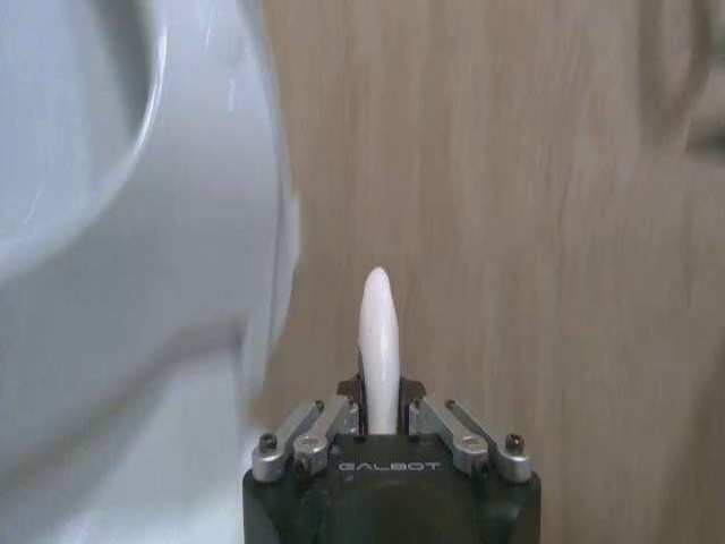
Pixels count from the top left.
Query: How far is the point at [398, 169] from me, looking through this camera?
Result: 52.0 centimeters
Query: How far is the point at [521, 127] from me, looking through this camera?
Result: 44.0 centimeters
Query: How far is the point at [331, 433] from me, looking through this camera?
Result: 14.1 centimeters
Query: How far is the point at [400, 213] from me, looking through this camera?
Result: 51.9 centimeters
